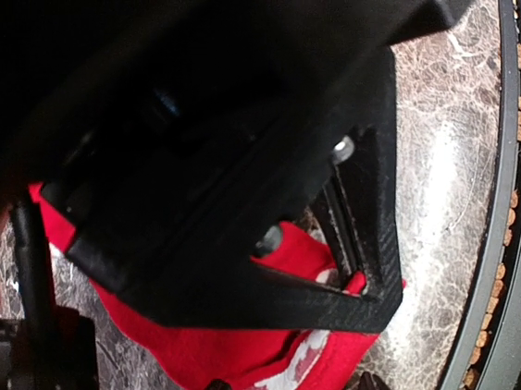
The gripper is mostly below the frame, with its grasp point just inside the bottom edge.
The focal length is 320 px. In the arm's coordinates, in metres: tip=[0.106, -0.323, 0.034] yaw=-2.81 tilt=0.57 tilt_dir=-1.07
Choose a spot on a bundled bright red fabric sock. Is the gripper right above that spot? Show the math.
Bundled bright red fabric sock: pixel (284, 376)
Going straight down, the gripper lands at: (295, 386)
Error right in the picture ≈ -0.005 m
Error up in the picture ≈ 0.002 m
Picture right, in the arm's axes = (cos(yaw), sin(yaw)) = (cos(-2.81), sin(-2.81)) = (-0.946, -0.326)
Picture up, in the arm's axes = (-sin(yaw), cos(yaw)) = (0.326, -0.946)
Move = error right × picture right + error up × picture up = -0.005 × (-0.946, -0.326) + 0.002 × (0.326, -0.946) = (0.005, 0.000) m
New position = tip + move = (0.106, -0.323) + (0.005, 0.000) = (0.111, -0.323) m
Distance to move = √(0.005² + 0.000²) = 0.005 m
Lined up (within 0.02 m)? 0.005 < 0.02, so yes
